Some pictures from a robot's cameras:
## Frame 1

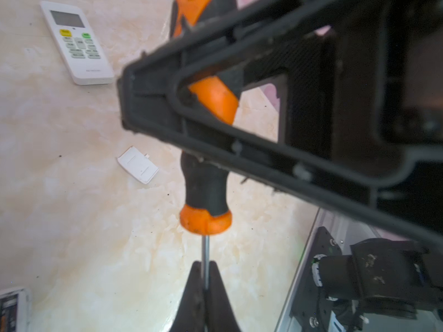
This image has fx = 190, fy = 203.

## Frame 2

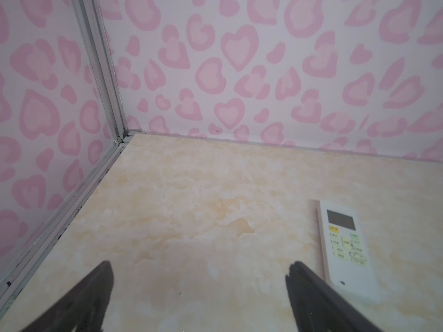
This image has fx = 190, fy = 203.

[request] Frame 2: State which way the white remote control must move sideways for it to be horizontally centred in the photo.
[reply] Left.
